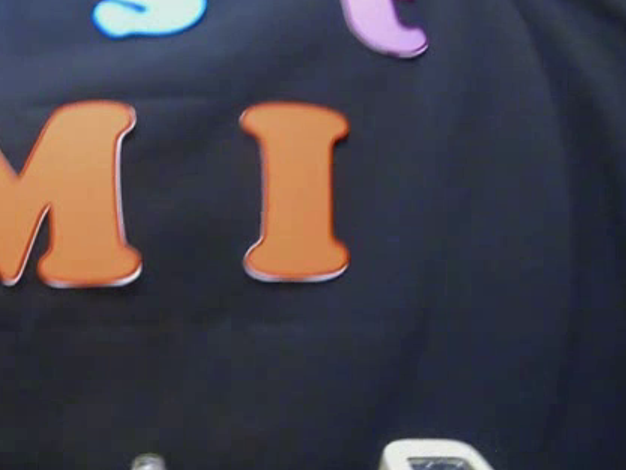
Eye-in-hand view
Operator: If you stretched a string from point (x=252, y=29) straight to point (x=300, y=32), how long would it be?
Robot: Straight line: 6.6 cm.
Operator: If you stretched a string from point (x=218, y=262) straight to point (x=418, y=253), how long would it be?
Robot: Straight line: 29.9 cm.
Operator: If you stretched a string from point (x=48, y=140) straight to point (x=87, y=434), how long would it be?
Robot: Straight line: 50.3 cm.
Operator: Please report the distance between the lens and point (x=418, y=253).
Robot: I'd say 72.5 cm.
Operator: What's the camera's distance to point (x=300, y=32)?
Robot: Around 64.6 cm.
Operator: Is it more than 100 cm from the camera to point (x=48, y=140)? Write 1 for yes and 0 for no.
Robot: 0
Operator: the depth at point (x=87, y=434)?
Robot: Maybe 60.1 cm.
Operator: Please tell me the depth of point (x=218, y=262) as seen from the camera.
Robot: Its depth is about 66.0 cm.
